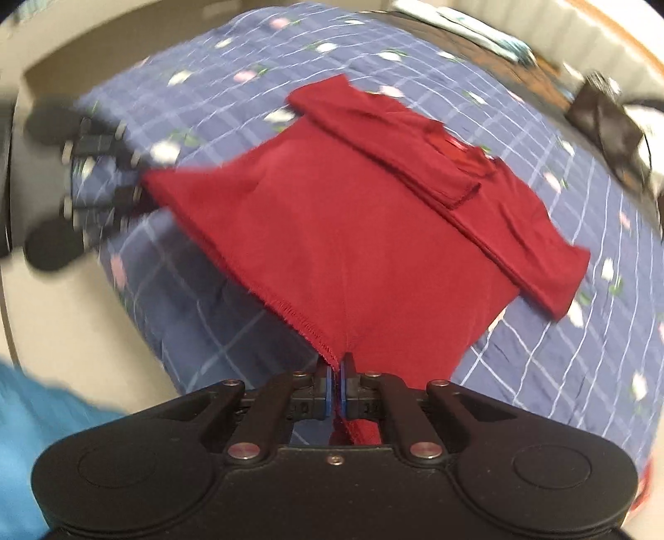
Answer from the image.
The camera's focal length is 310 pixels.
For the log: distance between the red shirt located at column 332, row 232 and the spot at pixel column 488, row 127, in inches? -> Looks like 17.6 in.
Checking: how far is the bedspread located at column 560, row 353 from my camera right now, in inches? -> Its depth is about 12.9 in.
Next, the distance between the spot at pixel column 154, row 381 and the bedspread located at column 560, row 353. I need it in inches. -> About 37.3 in, straight-line.
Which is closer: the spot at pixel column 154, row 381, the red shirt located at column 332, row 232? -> The red shirt located at column 332, row 232 is nearer.
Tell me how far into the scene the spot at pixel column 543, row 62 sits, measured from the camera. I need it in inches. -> The spot at pixel column 543, row 62 sits about 41.3 in away.
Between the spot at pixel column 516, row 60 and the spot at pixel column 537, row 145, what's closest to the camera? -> The closer one is the spot at pixel column 537, row 145.
